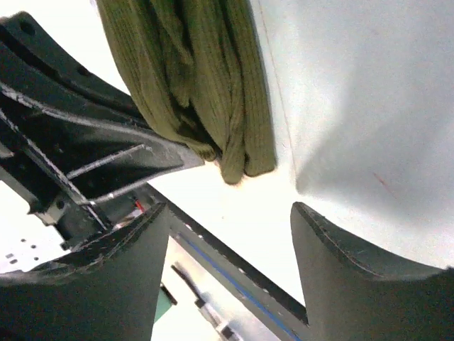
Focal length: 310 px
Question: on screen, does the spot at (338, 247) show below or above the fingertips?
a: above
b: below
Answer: b

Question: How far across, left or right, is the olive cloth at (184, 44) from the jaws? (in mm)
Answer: 18mm to the left.

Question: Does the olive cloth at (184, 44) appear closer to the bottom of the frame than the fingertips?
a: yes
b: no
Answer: b

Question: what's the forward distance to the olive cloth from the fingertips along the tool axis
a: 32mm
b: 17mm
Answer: a

